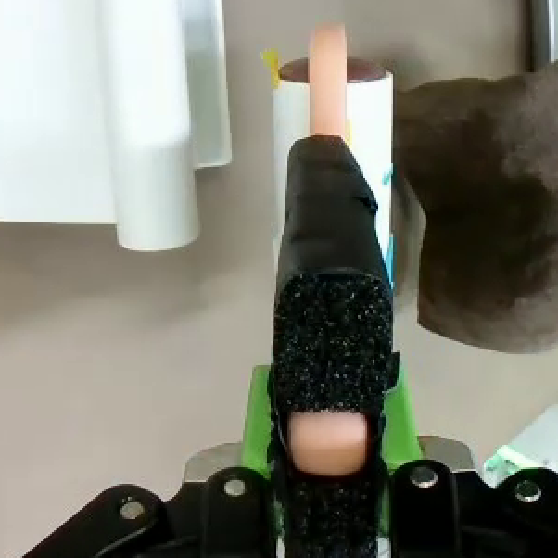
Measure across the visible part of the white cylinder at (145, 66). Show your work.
Real size ~ 2.3 cm
Edge pixels: (104, 70), (183, 64)
Apparent size = sqrt((183 - 104)**2 + (70 - 64)**2) = 79 px
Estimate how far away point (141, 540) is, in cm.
8.8
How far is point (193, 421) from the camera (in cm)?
33.7
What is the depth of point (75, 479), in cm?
29.5
